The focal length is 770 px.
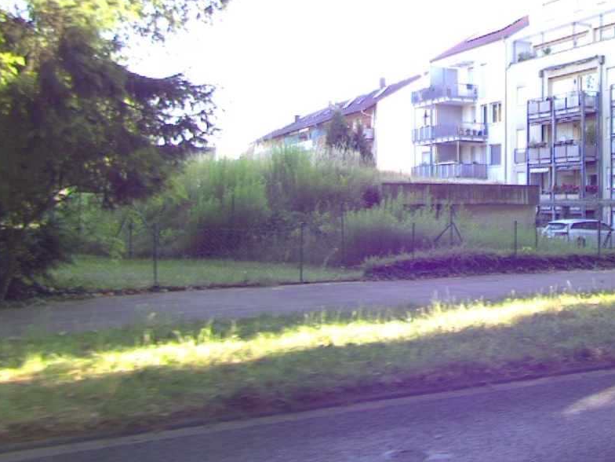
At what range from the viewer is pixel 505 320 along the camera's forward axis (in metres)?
8.46

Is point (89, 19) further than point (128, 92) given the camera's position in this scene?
No

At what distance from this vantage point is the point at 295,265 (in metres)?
17.2

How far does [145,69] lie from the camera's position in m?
13.8

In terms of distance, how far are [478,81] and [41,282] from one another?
150ft

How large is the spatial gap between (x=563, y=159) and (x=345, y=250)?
29334 millimetres

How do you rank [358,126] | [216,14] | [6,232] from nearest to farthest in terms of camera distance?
[6,232], [216,14], [358,126]

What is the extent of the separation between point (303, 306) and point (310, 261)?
8.02 m

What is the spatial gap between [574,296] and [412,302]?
2178 mm

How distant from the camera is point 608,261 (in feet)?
57.1

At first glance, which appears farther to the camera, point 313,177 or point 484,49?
point 484,49

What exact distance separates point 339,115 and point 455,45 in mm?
13329

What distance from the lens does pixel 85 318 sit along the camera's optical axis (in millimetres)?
9273

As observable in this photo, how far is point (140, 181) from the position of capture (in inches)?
513

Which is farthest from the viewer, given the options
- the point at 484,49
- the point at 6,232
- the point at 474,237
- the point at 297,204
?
the point at 484,49

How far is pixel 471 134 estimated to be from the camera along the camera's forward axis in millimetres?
53384

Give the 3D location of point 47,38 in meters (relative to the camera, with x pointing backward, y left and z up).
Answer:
(-11.41, 3.58, 2.60)

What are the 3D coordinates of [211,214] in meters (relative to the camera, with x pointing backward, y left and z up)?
(-19.42, 2.27, 0.39)

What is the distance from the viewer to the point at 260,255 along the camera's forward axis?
737 inches

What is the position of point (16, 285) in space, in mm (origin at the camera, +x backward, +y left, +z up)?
(-13013, 4460, -794)

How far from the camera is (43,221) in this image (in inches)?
539

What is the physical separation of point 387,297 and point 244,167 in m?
10.5

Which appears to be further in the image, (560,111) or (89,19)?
(560,111)
